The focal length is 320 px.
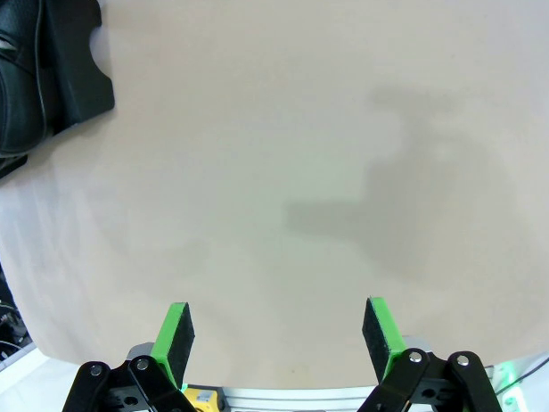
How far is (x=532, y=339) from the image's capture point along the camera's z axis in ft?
0.87

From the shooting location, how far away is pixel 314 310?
12.99 inches

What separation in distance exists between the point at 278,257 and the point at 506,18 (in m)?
0.34

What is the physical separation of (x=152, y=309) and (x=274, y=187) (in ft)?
0.77

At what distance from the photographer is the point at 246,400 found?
55.7 cm

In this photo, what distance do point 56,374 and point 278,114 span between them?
1.76m

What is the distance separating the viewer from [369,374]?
0.33 meters

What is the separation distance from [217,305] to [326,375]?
0.509ft

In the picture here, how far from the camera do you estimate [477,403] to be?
0.203 ft

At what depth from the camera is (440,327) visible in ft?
0.97

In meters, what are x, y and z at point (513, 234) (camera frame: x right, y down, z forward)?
(0.235, 0.027, 0.257)

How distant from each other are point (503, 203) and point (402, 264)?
118 millimetres

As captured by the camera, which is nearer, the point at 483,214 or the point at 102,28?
the point at 483,214

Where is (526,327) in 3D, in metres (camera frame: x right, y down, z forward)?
(0.284, 0.134, 0.267)

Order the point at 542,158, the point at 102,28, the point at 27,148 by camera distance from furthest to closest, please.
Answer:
the point at 102,28
the point at 27,148
the point at 542,158

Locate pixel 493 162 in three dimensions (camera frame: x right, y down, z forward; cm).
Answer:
(20.2, -4.1, 25.1)

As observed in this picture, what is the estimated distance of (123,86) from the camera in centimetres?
33.5

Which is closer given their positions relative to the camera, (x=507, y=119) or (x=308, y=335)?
(x=507, y=119)

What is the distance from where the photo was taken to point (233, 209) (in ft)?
1.08

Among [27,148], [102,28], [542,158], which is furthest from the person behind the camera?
[102,28]

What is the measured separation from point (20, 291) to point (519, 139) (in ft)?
2.70

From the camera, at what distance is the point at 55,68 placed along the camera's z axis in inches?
10.50

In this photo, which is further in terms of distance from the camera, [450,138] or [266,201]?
[266,201]
